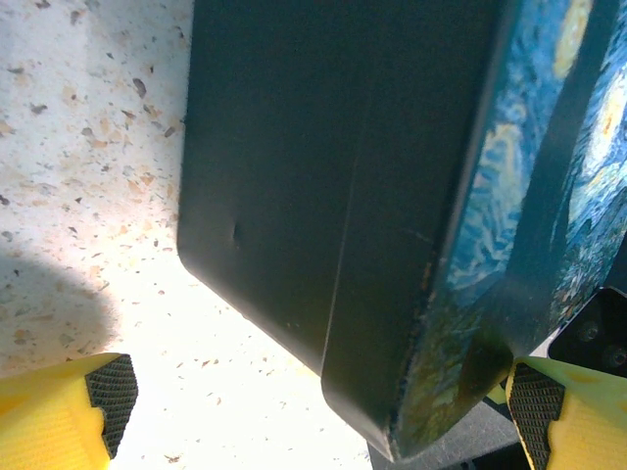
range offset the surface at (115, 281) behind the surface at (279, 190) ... 2.6 cm.
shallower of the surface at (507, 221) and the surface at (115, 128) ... The surface at (507, 221).
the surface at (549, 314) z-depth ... 9.9 cm.
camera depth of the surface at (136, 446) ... 11.4 cm.
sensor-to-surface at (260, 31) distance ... 6.9 cm.
